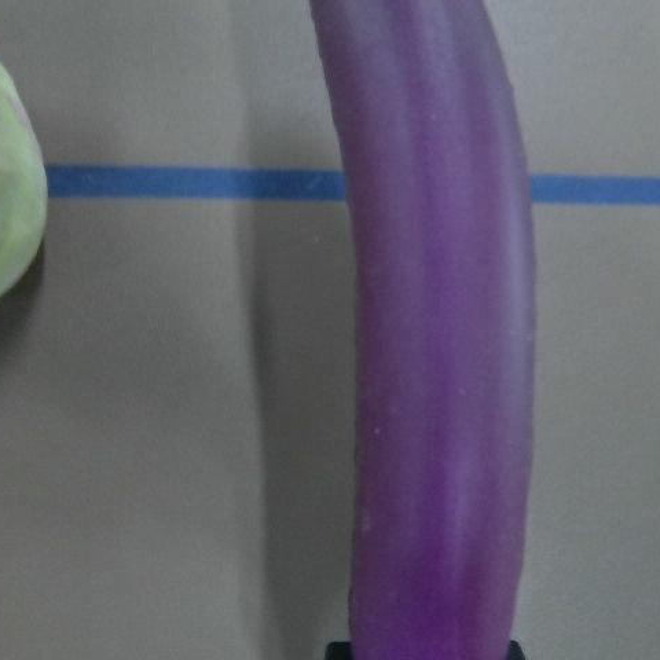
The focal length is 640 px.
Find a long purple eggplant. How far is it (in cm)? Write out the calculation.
Location: (413, 68)
Opposite edges: (358, 333), (533, 321)
Span in the image = √((533 - 358)² + (333 - 321)²) = 175 px
Actual span ≈ 3.7 cm
Distance from the camera = focal length × actual span / span in the image = 640 × 3.7 / 175 = 13.5 cm
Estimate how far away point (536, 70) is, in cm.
21.4
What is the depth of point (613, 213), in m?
0.216
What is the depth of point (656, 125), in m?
0.220
